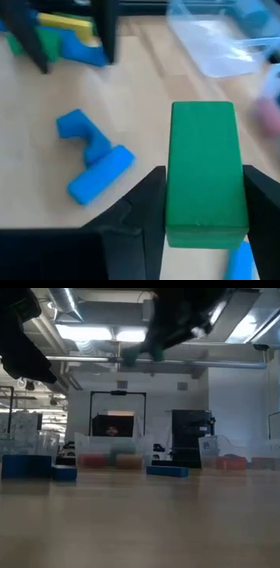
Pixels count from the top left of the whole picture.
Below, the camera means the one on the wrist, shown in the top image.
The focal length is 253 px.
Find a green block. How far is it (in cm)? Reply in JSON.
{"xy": [201, 175], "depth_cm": 9.8}
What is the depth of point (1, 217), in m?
0.236
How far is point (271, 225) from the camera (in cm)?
7.3
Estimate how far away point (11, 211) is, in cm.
24.0
